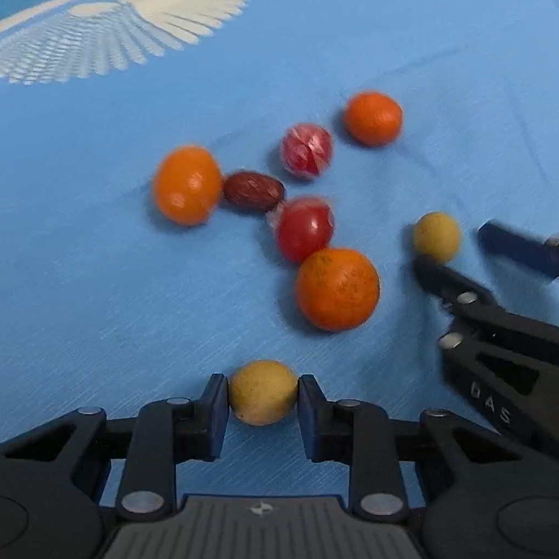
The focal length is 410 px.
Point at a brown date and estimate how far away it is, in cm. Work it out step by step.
Location: (254, 191)
Edges: (223, 184), (284, 198)
Apparent size = √((284 - 223)² + (198 - 184)²) = 63 px
Actual size ≈ 3.2 cm
Depth = focal length × actual size / apparent size = 410 × 3.2 / 63 = 20.8 cm
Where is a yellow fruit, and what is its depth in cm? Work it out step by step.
Location: (263, 392)
Edges: (263, 360), (263, 426)
Apparent size = 426 - 360 = 66 px
Actual size ≈ 2.4 cm
Depth = focal length × actual size / apparent size = 410 × 2.4 / 66 = 14.9 cm
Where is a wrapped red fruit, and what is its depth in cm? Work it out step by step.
Location: (307, 149)
Edges: (280, 147), (332, 154)
Apparent size = √((332 - 280)² + (154 - 147)²) = 52 px
Actual size ≈ 2.8 cm
Depth = focal length × actual size / apparent size = 410 × 2.8 / 52 = 22.1 cm
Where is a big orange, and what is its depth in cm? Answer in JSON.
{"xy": [337, 288], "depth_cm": 16.7}
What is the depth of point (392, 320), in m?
0.186
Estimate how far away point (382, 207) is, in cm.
21.3
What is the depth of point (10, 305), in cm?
18.4
